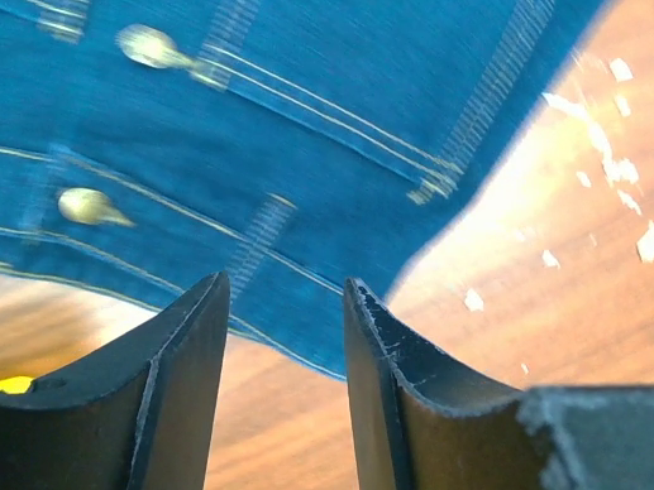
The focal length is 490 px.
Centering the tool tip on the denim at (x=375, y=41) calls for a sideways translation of 3.9 centimeters right.
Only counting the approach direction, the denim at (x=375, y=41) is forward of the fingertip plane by 13.1 centimeters.
